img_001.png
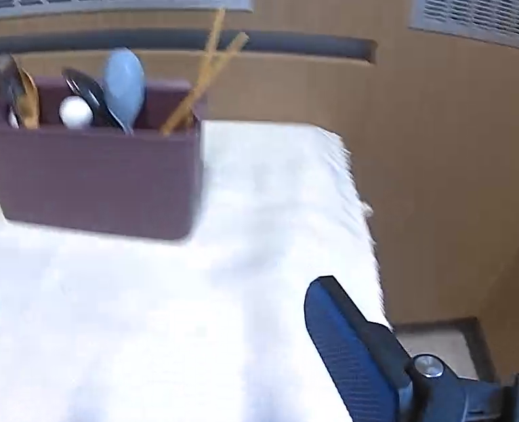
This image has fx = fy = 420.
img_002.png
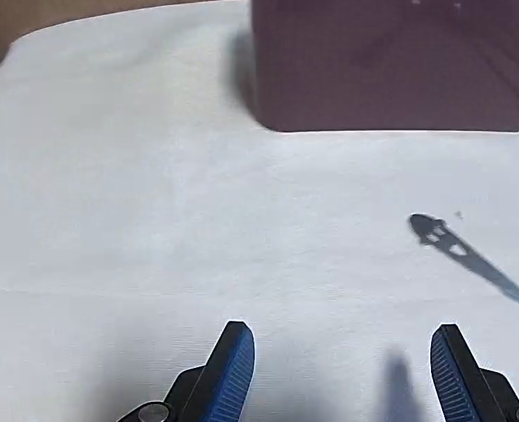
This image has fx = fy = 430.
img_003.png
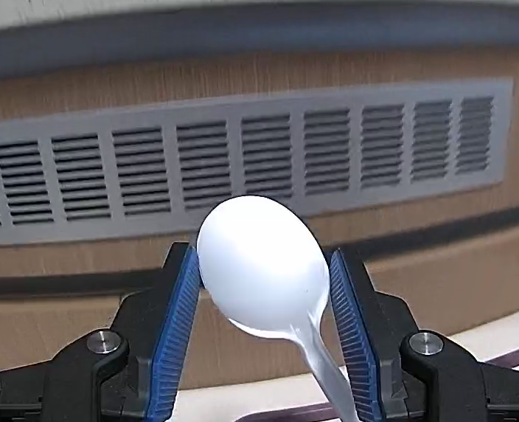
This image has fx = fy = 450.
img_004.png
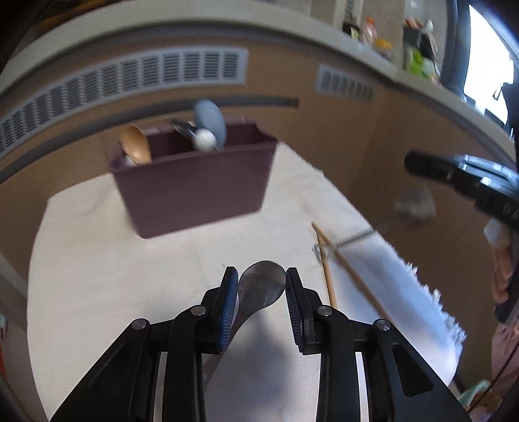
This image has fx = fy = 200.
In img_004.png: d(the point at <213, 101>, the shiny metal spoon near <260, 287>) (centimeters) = 35.7
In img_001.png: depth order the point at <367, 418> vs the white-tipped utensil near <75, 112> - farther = white-tipped utensil near <75, 112>
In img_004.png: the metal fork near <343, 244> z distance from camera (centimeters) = 25.4
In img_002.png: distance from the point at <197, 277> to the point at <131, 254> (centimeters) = 3.3
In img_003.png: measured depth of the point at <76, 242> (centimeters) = 26.4
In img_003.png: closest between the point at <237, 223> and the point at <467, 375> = point at <467, 375>
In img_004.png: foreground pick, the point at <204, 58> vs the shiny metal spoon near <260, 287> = shiny metal spoon near <260, 287>
